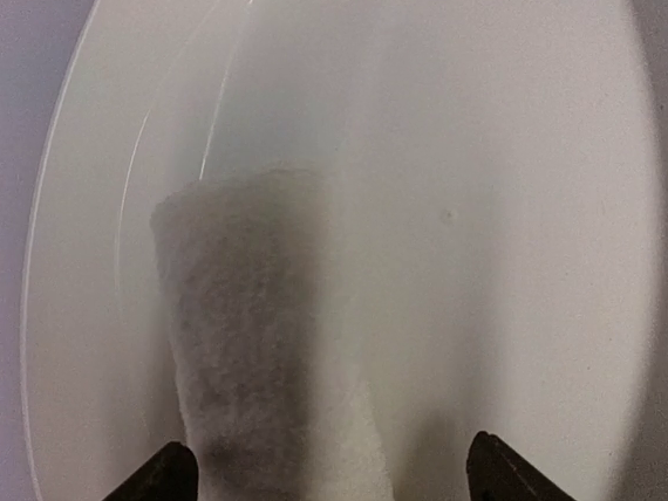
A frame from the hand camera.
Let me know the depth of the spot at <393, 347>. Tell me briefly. Roughly 12.4 cm.
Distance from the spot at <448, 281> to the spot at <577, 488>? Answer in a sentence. It comes to 7.6 cm.
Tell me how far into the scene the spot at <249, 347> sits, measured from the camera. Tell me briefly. Close to 12.9 cm.
